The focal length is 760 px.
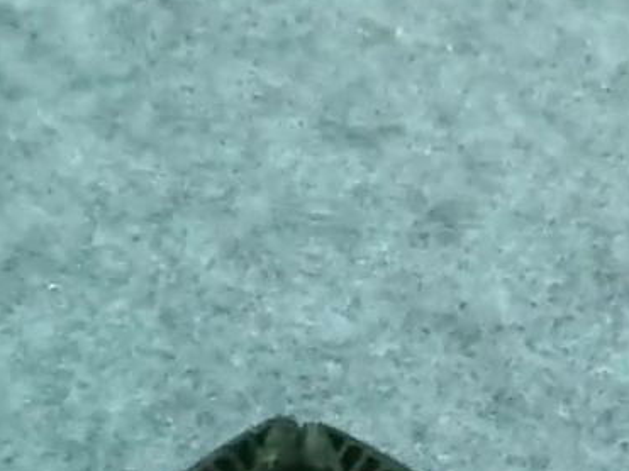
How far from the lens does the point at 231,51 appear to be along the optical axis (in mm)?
151

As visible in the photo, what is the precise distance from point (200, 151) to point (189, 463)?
0.057m

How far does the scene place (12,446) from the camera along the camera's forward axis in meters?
0.136

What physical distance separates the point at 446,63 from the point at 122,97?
2.44 inches

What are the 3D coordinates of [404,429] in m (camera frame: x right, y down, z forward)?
(0.016, 0.035, 0.135)

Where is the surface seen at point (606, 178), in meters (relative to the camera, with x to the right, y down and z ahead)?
(0.055, -0.011, 0.143)

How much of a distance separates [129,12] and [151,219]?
41mm

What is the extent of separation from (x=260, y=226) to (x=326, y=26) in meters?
0.041

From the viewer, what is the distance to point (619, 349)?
0.448 ft

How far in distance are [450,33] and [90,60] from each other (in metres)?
0.069

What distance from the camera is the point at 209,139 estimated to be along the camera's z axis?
0.482ft

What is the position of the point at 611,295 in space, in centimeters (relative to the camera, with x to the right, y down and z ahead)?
(5.5, 1.1, 13.9)

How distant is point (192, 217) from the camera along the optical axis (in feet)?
0.472

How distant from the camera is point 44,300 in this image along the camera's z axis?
0.464 ft

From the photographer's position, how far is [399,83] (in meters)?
0.148

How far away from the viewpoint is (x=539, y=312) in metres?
0.138

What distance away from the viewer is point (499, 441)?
0.134m

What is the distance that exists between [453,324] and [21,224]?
3.19 inches
